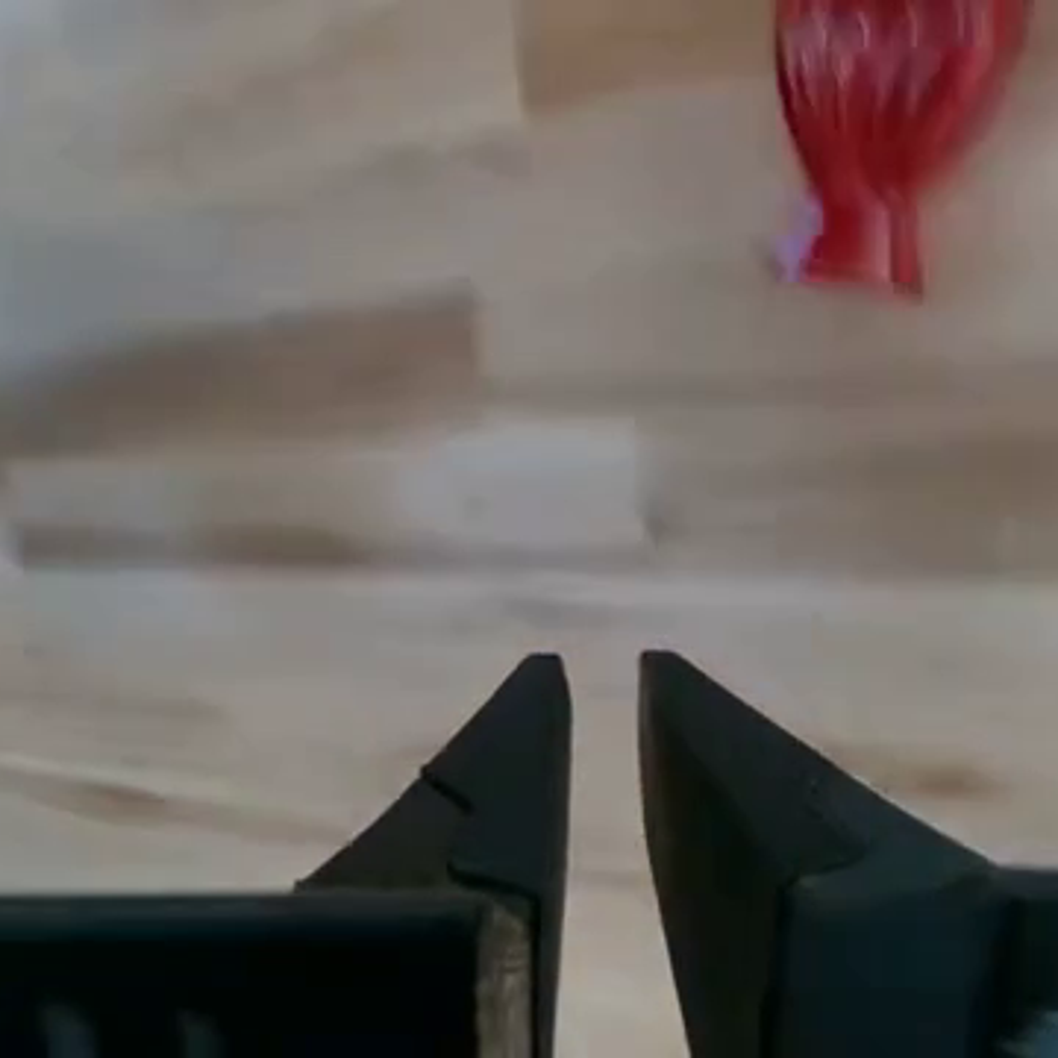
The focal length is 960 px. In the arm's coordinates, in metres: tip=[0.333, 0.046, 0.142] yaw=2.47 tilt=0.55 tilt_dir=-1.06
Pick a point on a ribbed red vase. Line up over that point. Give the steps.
Ribbed red vase: at (889, 63)
Spot straight below the gripper: (858, 521)
Gap right in the image ~ 0.008 m
Gap up in the image ~ 0.098 m
Image right, in the arm's axes = (cos(yaw), sin(yaw)) = (cos(2.47), sin(2.47)) = (-0.783, 0.622)
Image up, in the arm's axes = (-sin(yaw), cos(yaw)) = (-0.622, -0.783)
Move = gap right * image right + gap up * image up = 0.008 * (-0.783, 0.622) + 0.098 * (-0.622, -0.783) = (-0.067, -0.072) m
Target = tip + move = (0.333, 0.046) + (-0.067, -0.072) = (0.266, -0.026) m
Distance to move = sqrt((-0.067)**2 + (-0.072)**2) = 0.098 m
Lined up already (within 0.02 m)? 0.098 >= 0.02, so no
